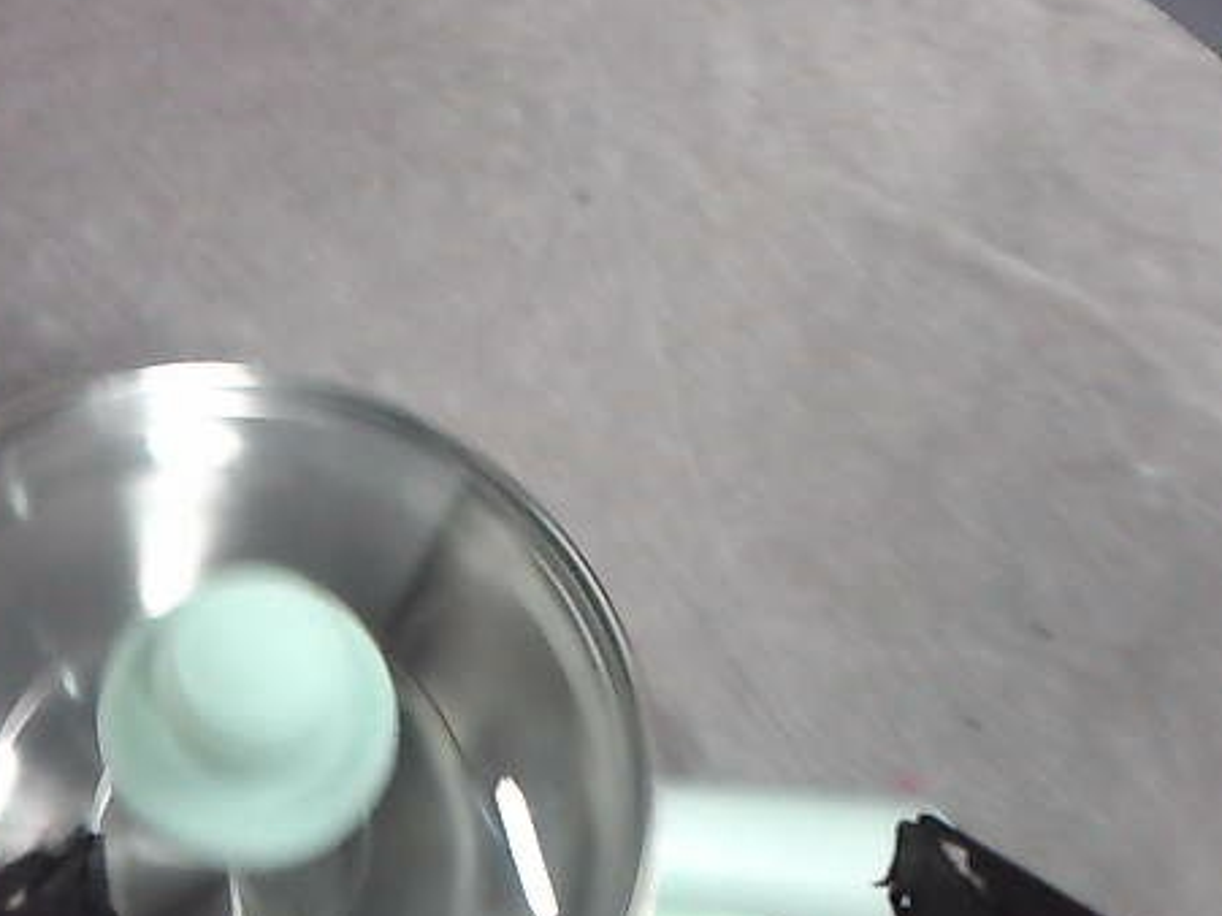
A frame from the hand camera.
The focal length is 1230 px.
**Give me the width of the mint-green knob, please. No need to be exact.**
5 cm

